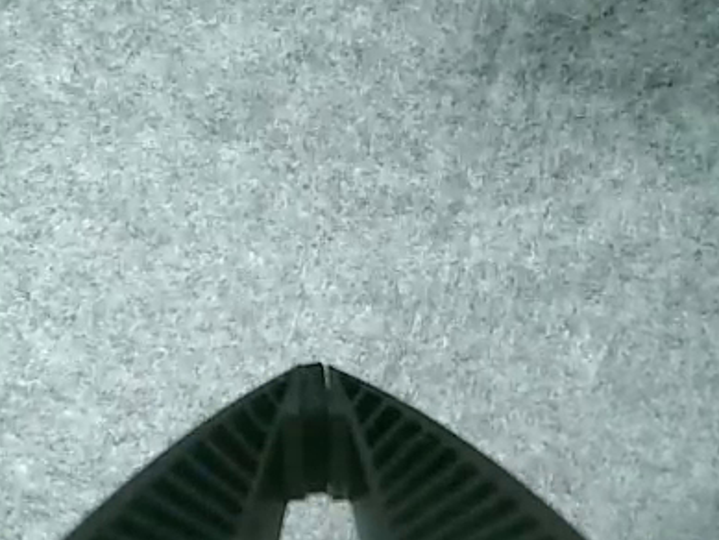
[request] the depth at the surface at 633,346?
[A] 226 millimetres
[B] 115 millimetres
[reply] [A] 226 millimetres
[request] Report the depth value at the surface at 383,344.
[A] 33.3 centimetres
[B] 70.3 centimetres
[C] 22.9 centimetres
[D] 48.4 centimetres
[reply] [C] 22.9 centimetres
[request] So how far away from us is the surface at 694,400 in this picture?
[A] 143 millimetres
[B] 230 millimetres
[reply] [B] 230 millimetres
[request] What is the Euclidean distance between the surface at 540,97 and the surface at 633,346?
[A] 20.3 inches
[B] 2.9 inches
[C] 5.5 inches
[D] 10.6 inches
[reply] [B] 2.9 inches
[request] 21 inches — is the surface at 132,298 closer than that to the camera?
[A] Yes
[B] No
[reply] [A] Yes
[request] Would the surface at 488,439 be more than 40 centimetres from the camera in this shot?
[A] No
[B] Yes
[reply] [A] No
